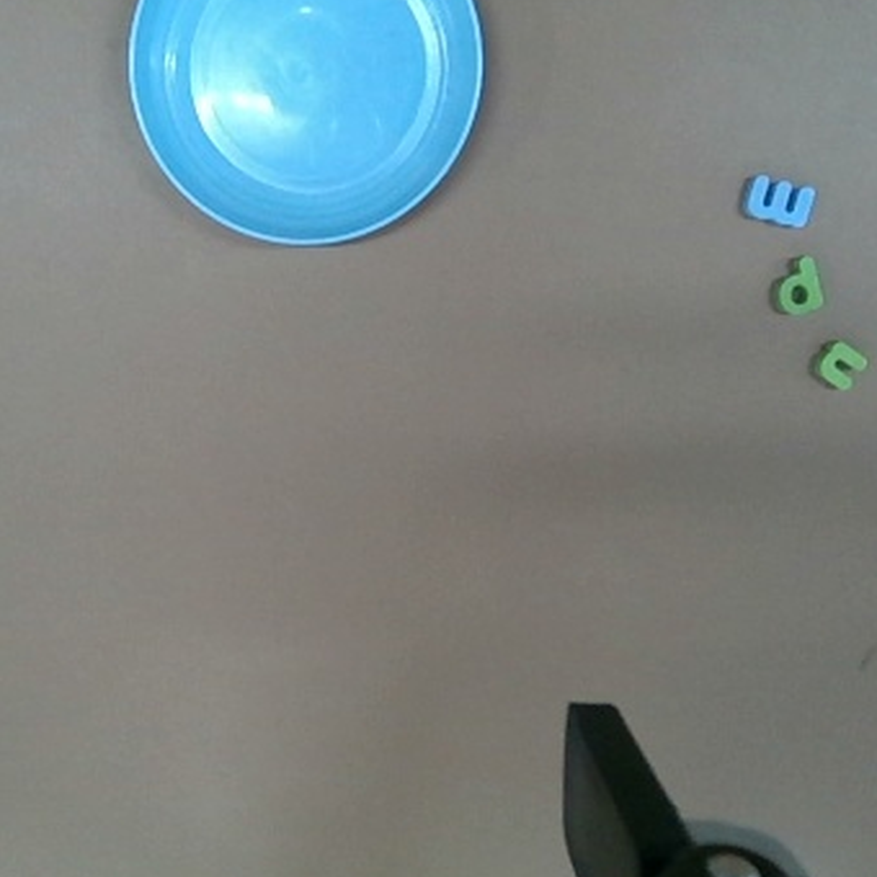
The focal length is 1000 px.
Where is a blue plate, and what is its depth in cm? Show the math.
Position in the image: (305, 34)
Opposite edges: (130, 61), (481, 61)
Apparent size = 481 - 130 = 351 px
True size ≈ 19.8 cm
Depth = focal length · true size / apparent size = 1000 · 19.8 / 351 = 56.4 cm
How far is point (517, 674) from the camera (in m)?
0.644
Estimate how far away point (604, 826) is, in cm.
12.7
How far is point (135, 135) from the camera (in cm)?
59.3
